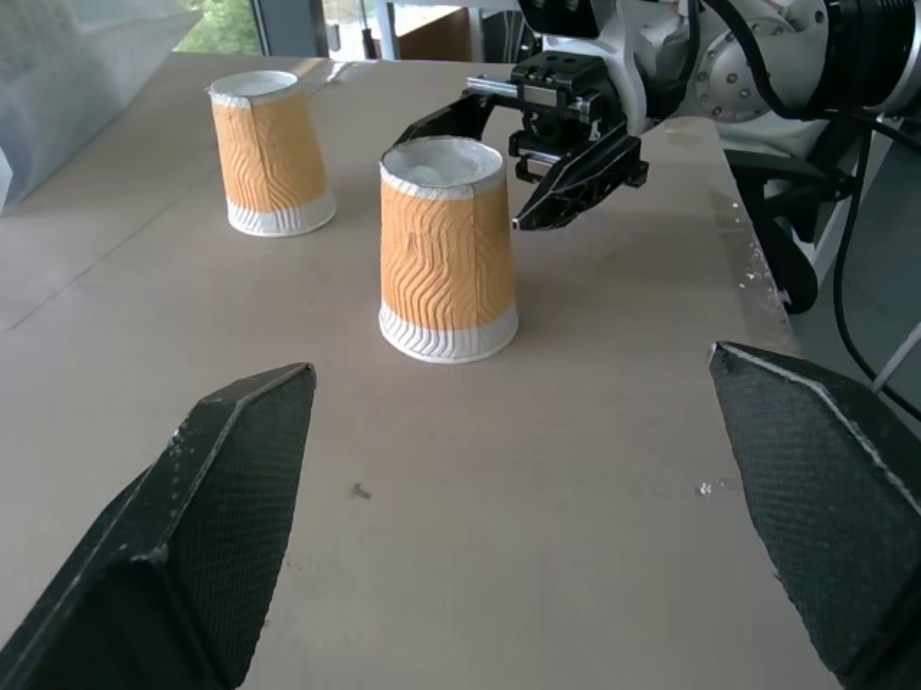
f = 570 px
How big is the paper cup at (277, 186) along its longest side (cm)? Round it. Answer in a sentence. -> The overall length of the paper cup at (277, 186) works out to 10 centimeters.
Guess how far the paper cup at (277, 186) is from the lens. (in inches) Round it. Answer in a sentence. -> The camera is separated from the paper cup at (277, 186) by 14 inches.
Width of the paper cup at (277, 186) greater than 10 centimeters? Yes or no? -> No.
